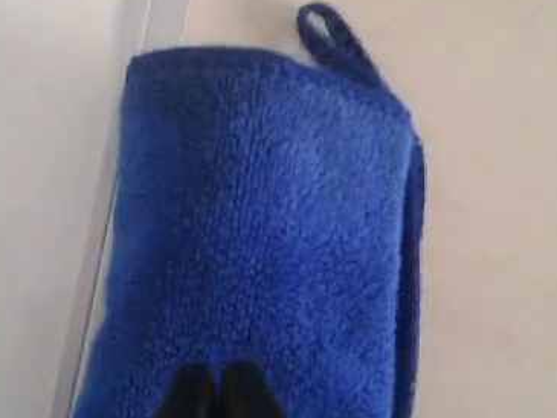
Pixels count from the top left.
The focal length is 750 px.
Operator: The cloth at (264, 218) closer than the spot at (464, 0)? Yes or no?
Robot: yes
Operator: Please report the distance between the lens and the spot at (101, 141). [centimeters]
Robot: roughly 17.8 cm
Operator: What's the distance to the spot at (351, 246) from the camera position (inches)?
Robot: roughly 6.1 in
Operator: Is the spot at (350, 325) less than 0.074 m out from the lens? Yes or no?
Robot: no
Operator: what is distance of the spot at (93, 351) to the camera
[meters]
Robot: roughly 0.148 m
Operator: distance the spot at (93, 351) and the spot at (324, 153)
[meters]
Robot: roughly 0.061 m
